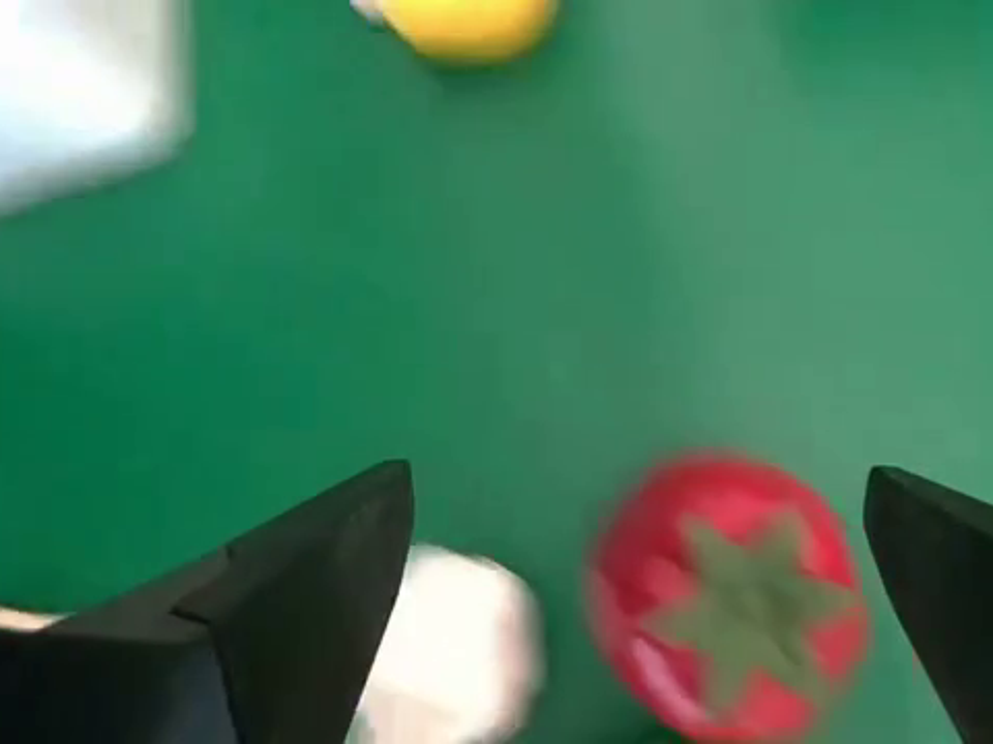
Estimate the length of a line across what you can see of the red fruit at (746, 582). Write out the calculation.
Real size ≈ 6.3 cm
Edges: (640, 700), (822, 499)
Apparent size = √((822 − 640)² + (700 − 499)²) = 271 px
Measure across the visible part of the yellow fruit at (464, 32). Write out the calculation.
Real size ≈ 5.8 cm
Edges: (396, 32), (545, 32)
Apparent size = 545 − 396 = 149 px
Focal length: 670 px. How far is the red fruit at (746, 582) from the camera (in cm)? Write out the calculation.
Depth = focal length × real size ÷ apparent size = 670 × 6.3 ÷ 271 = 15.6 cm
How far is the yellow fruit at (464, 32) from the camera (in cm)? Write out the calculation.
Depth = focal length × real size ÷ apparent size = 670 × 5.8 ÷ 149 = 26.1 cm
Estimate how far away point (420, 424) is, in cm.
23.4
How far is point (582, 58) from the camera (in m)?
0.26
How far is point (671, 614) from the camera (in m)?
0.14
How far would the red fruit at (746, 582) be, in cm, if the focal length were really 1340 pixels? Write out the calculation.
Depth = focal length × real size ÷ apparent size = 1340 × 6.3 ÷ 271 = 31.2 cm
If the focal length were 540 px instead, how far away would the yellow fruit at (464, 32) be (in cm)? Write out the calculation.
Depth = focal length × real size ÷ apparent size = 540 × 5.8 ÷ 149 = 21.0 cm
